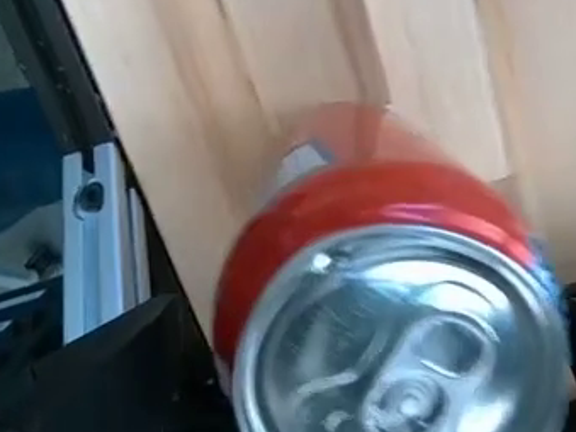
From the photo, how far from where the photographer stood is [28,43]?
7.40 inches

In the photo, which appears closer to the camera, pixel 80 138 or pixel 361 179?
pixel 361 179

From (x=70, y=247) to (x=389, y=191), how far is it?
0.424 ft

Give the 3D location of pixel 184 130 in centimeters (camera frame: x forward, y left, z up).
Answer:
(19.8, 3.6, 3.0)

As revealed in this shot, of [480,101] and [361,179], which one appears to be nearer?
[361,179]

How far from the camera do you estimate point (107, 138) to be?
0.652 ft

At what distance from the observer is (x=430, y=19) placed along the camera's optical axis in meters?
0.182

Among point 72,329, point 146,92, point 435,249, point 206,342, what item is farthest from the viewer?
point 206,342

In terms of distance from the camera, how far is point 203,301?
0.219 metres

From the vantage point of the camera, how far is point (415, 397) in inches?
3.43

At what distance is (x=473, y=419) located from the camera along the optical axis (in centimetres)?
8.8

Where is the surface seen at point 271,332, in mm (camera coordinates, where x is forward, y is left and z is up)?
(85, 2, -18)

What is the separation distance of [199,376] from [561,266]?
0.149 m

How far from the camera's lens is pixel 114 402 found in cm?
8.1

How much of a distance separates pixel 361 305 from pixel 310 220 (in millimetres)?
15

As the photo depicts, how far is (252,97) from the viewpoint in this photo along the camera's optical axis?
19.3 centimetres

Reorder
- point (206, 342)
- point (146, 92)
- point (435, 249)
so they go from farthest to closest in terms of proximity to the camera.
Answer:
point (206, 342) > point (146, 92) > point (435, 249)

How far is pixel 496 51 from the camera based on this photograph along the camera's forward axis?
0.184 metres

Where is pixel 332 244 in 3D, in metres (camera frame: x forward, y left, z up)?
(0.081, -0.007, -0.004)

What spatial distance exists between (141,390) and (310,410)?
0.027m

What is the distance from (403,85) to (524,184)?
5.9 centimetres

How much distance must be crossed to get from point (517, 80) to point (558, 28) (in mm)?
21
